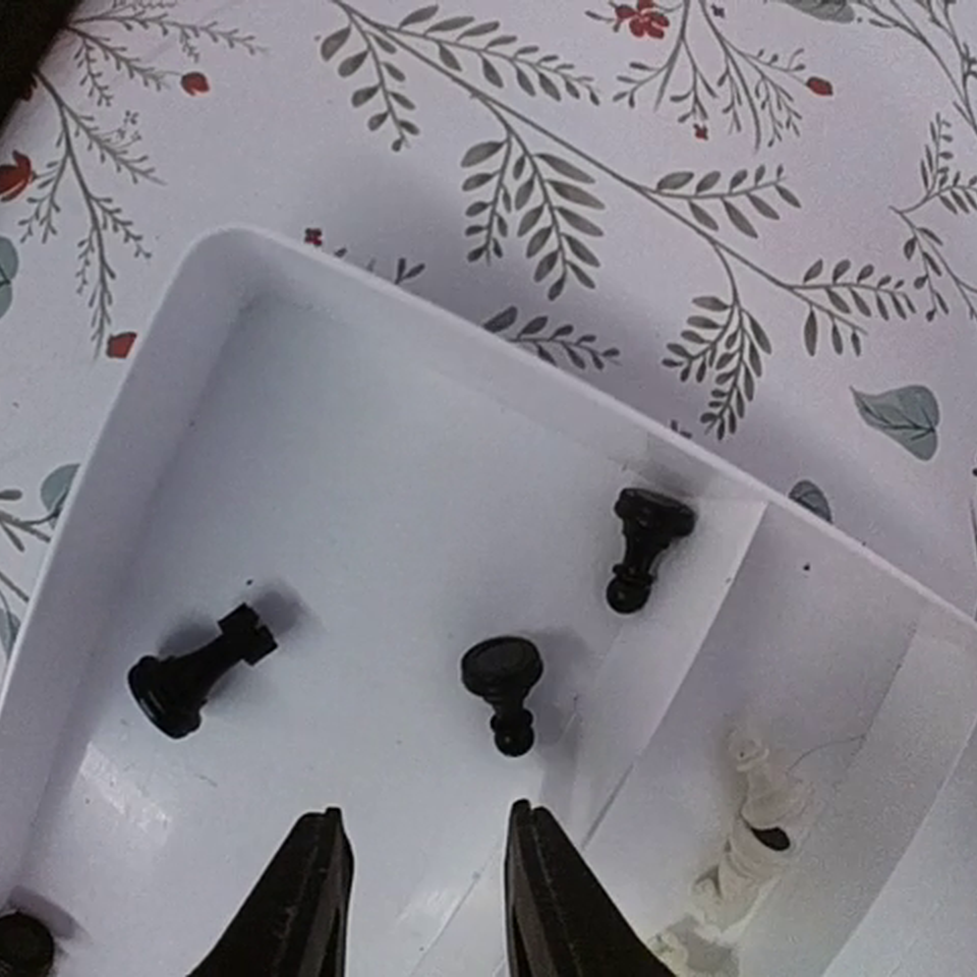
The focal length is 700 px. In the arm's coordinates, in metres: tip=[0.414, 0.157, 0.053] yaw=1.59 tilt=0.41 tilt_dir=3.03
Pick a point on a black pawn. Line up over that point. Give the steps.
Black pawn: pixel (503, 666)
Spot straight below the gripper: (410, 732)
Offset right in the image ≈ 0.017 m
Offset up in the image ≈ 0.017 m
Image right, in the arm's axes = (cos(yaw), sin(yaw)) = (cos(1.59), sin(1.59)) = (-0.019, 1.000)
Image up, in the arm's axes = (-sin(yaw), cos(yaw)) = (-1.000, -0.019)
Move = offset right × image right + offset up × image up = 0.017 × (-0.019, 1.000) + 0.017 × (-1.000, -0.019) = (-0.017, 0.017) m
Target = tip + move = (0.414, 0.157) + (-0.017, 0.017) = (0.397, 0.174) m
Length of the move = √((-0.017)² + 0.017²) = 0.024 m
Lined up to begin with (within 0.02 m)? 0.024 ≥ 0.02, so no
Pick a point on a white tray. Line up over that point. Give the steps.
White tray: pixel (326, 452)
Spot straight below the gripper: (410, 732)
Offset right in the image ≈ -0.015 m
Offset up in the image ≈ 0.057 m
Image right, in the arm's axes = (cos(yaw), sin(yaw)) = (cos(1.59), sin(1.59)) = (-0.019, 1.000)
Image up, in the arm's axes = (-sin(yaw), cos(yaw)) = (-1.000, -0.019)
Move = offset right × image right + offset up × image up = -0.015 × (-0.019, 1.000) + 0.057 × (-1.000, -0.019) = (-0.057, -0.016) m
Target = tip + move = (0.414, 0.157) + (-0.057, -0.016) = (0.357, 0.141) m
Length of the move = √((-0.057)² + (-0.016)²) = 0.059 m
Lined up to begin with (within 0.02 m)? 0.059 ≥ 0.02, so no
